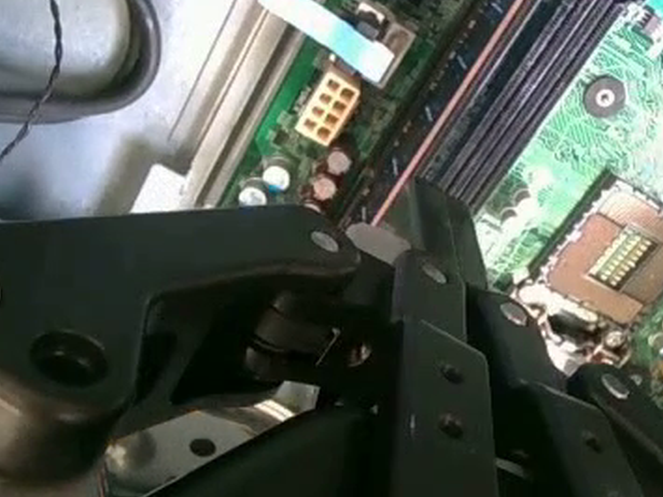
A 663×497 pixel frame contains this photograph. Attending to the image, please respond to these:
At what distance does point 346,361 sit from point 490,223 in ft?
0.41

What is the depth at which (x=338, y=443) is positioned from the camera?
0.08 m

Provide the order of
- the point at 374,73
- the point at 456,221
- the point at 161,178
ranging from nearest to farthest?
the point at 456,221, the point at 374,73, the point at 161,178

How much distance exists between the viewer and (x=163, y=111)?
22.6 cm

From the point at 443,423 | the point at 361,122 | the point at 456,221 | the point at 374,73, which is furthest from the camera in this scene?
the point at 361,122

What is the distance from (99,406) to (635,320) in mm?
208

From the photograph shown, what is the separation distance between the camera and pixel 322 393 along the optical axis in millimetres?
110

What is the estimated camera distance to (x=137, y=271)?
8.6cm

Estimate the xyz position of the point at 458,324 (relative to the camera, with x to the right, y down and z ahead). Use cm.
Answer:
(1.9, 1.1, 10.8)

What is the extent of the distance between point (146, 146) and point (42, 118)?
0.100 ft

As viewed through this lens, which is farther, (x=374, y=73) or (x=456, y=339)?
(x=374, y=73)

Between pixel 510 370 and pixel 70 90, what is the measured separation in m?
0.17

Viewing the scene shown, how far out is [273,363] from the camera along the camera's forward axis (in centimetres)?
10.9

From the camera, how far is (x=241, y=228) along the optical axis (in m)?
0.10

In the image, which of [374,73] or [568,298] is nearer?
[374,73]

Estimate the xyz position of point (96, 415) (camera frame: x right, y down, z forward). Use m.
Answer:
(-0.021, 0.015, 0.068)

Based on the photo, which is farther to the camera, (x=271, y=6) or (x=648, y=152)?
(x=648, y=152)

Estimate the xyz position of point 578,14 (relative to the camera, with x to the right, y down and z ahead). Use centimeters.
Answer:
(6.4, -6.1, 18.5)

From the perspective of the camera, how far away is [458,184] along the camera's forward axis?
0.21m

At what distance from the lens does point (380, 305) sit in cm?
11.3

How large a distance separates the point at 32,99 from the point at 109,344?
0.527 feet

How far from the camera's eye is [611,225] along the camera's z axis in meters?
0.22
